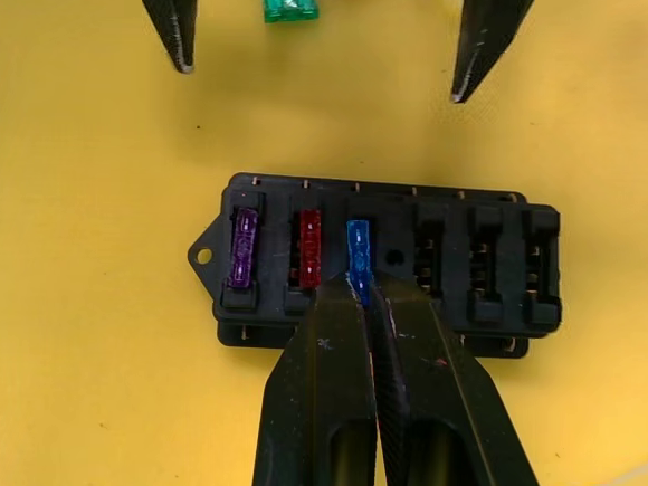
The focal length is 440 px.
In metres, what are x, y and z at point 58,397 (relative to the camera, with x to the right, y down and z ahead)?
(-0.075, 0.044, 0.119)

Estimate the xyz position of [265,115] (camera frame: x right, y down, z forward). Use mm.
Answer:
(-18, -40, 136)

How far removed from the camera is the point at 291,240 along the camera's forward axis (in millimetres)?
114

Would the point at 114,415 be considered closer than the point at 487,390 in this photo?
No

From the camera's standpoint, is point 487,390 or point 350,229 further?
point 350,229

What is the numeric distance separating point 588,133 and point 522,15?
2.68 inches

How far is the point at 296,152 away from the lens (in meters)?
0.134

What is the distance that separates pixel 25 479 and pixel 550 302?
15.0 cm

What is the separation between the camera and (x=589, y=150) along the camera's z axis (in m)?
0.143

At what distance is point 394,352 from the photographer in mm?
66

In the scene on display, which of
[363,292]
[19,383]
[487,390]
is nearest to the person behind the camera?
[487,390]

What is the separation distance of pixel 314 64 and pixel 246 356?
3.70 inches

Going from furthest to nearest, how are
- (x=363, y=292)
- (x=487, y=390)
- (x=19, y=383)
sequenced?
(x=19, y=383)
(x=363, y=292)
(x=487, y=390)

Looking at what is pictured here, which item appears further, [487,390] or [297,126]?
[297,126]

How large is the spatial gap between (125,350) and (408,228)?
8.7 cm

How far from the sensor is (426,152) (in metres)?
0.138

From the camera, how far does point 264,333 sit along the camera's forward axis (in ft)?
0.391

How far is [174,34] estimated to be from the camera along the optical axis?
9.6 centimetres

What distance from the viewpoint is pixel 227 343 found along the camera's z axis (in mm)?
117

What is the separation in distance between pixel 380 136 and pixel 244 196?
2.01 inches

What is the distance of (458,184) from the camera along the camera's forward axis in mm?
137

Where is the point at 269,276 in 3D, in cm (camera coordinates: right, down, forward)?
(-1.4, 0.9, 11.2)

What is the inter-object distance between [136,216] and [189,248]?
0.071 ft
